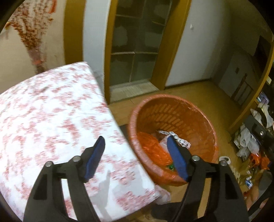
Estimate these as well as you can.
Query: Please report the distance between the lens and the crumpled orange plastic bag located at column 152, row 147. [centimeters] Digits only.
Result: 31.0
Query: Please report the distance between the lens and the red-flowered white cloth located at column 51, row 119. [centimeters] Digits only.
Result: 18.9
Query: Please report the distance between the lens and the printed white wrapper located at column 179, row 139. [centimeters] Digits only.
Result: 35.9
